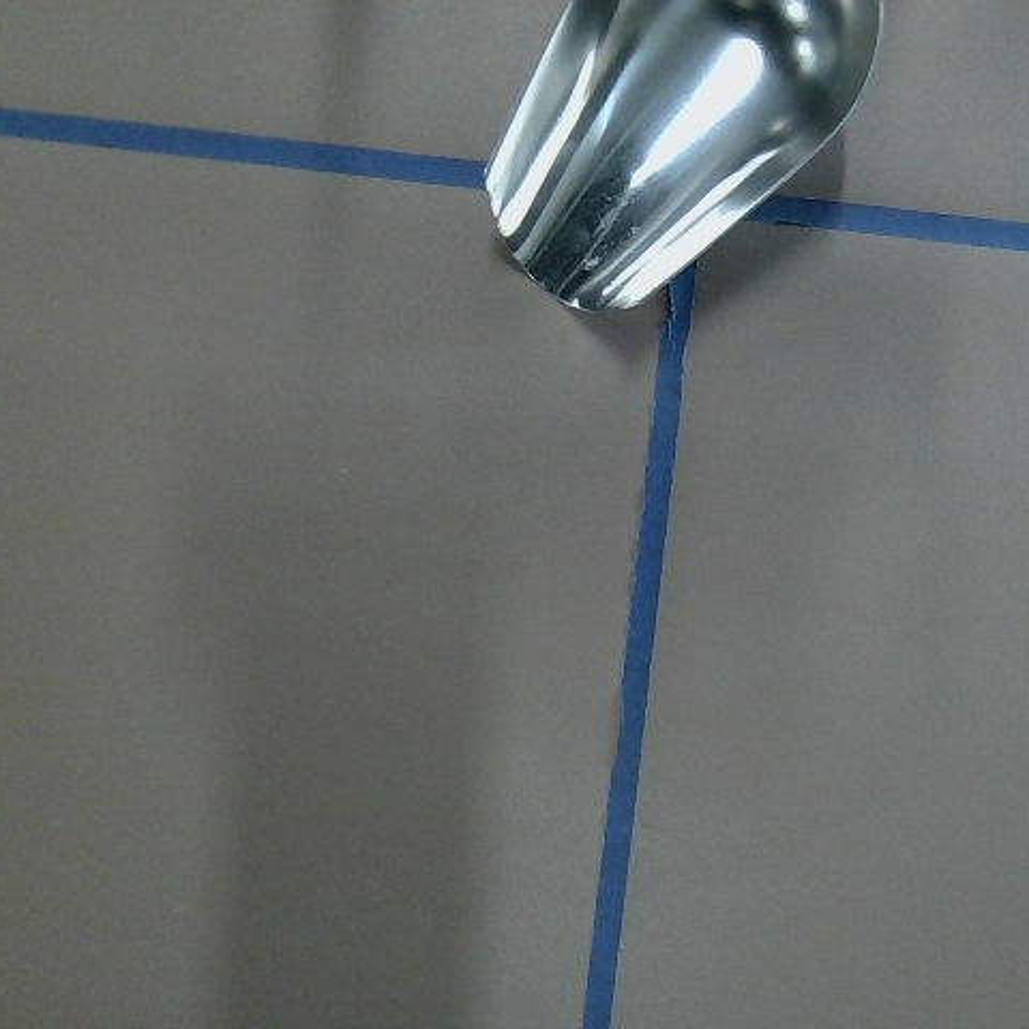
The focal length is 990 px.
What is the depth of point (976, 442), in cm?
35.9
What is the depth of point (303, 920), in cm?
36.0
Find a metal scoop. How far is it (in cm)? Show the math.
Location: (665, 112)
Edge pixels: (494, 155), (813, 155)
Size in pixels = 813 − 494 = 319 px
Physical size ≈ 10.8 cm
Distance from the camera = focal length × physical size / size in pixels = 990 × 10.8 / 319 = 33.5 cm
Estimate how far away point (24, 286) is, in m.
0.356
